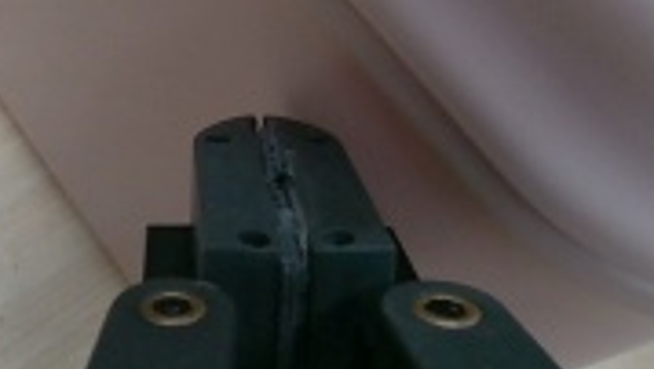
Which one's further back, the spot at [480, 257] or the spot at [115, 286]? Ranking the spot at [480, 257] and the spot at [115, 286] by depth, the farther comes out as the spot at [115, 286].
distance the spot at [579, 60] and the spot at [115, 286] The real-world distance between the spot at [579, 60] and the spot at [115, 286] is approximately 5.6 inches.
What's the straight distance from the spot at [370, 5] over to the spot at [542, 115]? The estimated distance from the spot at [542, 115] to the spot at [370, 5] is 0.8 inches.
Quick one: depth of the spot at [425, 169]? The spot at [425, 169] has a depth from the camera of 3.7 inches.
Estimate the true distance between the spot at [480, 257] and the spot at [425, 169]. Between the spot at [480, 257] and the spot at [425, 169], the distance is 0.5 inches.
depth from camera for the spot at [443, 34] Looking through the camera, the spot at [443, 34] is about 3.1 inches away.
